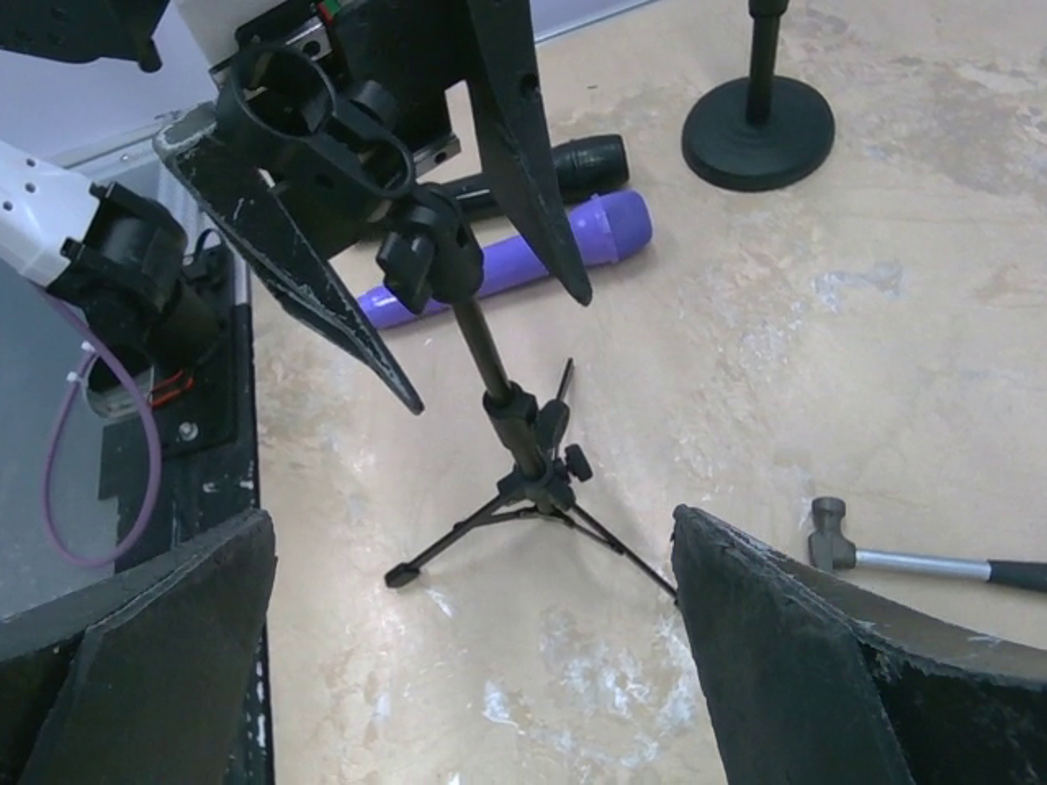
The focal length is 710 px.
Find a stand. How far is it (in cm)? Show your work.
Position in the image: (758, 126)
Opposite edges: (730, 82), (834, 137)
Size in pixels = sqrt((834 - 730)^2 + (137 - 82)^2) = 118 px
Physical size: about 9.2 cm
Depth = focal length * physical size / size in pixels = 710 * 9.2 / 118 = 55.4 cm
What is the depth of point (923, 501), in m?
0.398
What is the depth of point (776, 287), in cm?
48.4
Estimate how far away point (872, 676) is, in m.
0.073
